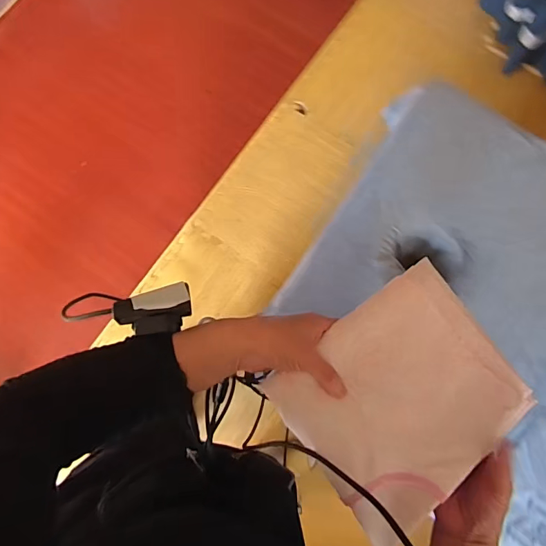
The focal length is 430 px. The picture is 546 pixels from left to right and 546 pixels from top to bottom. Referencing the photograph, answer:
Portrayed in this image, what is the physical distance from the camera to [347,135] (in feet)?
4.893

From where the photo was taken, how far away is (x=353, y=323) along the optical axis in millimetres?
446

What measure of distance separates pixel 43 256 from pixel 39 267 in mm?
38

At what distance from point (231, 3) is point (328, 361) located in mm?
1328

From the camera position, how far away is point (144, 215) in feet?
4.669

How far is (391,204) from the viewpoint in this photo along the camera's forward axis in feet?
2.633

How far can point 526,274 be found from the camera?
764 millimetres

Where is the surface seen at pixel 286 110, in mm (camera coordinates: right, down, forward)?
(48, -574, 1472)

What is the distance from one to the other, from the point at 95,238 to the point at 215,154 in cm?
49.1

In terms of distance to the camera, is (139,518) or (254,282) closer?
(139,518)

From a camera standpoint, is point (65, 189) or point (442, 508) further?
point (65, 189)

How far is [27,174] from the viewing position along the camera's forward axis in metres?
1.463

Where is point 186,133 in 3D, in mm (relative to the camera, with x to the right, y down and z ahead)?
(-289, -473, 1418)

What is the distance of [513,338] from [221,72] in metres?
1.175

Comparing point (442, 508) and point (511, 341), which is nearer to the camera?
point (442, 508)

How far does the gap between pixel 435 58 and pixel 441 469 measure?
1.486 metres

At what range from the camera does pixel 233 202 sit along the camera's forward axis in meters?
1.434

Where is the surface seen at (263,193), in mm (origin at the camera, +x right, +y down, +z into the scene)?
(-32, -275, 1460)

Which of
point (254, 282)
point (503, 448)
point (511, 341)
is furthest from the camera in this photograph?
point (254, 282)

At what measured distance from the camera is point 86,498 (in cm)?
47.8

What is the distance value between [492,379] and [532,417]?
346 mm

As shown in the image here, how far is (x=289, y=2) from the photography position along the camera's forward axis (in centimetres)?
146.4

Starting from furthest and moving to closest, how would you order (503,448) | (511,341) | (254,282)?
1. (254,282)
2. (511,341)
3. (503,448)
